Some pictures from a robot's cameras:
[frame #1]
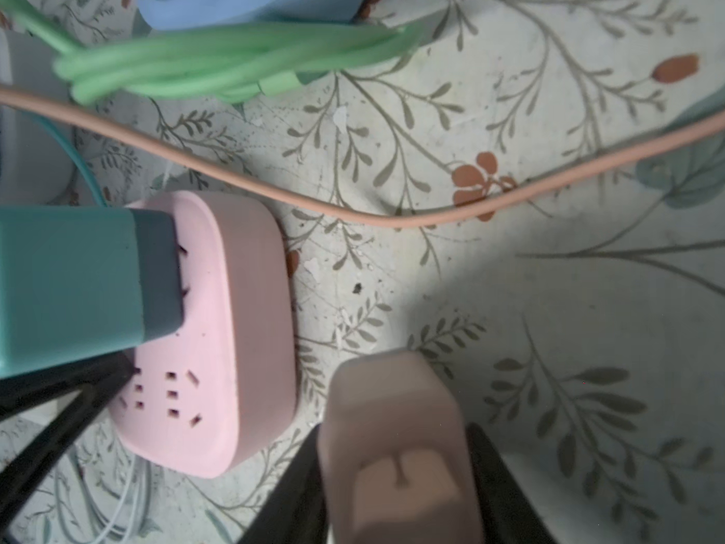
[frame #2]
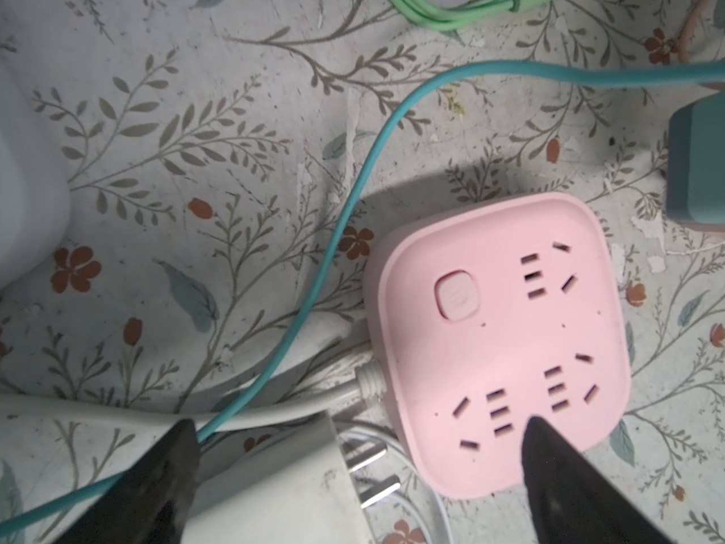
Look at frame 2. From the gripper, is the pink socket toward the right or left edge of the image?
right
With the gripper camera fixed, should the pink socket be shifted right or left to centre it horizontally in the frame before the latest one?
right
